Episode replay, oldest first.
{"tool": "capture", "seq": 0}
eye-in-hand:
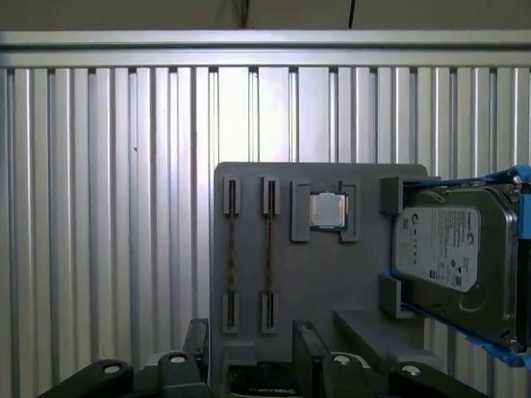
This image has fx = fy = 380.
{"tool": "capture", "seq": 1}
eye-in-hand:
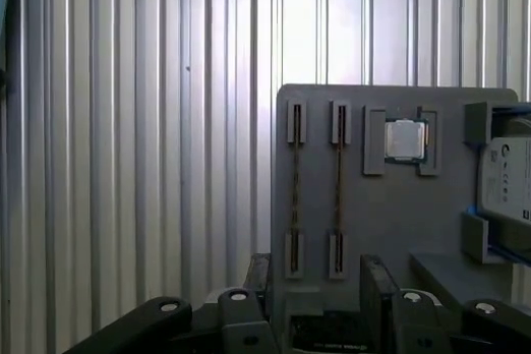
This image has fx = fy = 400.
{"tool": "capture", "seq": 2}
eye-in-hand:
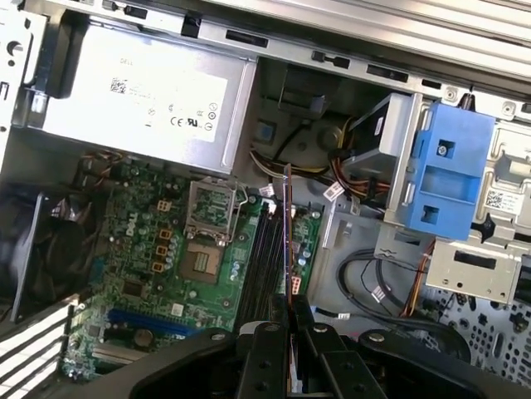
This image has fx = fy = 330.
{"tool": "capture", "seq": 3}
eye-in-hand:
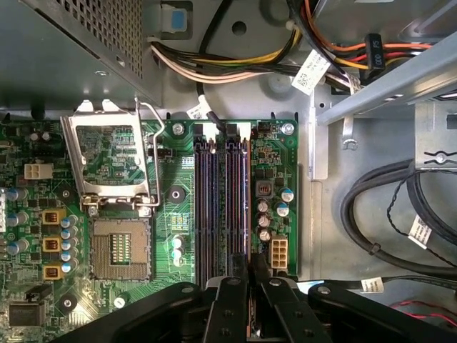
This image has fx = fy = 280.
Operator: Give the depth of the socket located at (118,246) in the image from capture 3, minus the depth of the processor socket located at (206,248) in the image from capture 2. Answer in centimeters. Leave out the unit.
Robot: -16.9
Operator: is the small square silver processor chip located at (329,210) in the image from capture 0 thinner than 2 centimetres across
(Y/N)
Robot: N
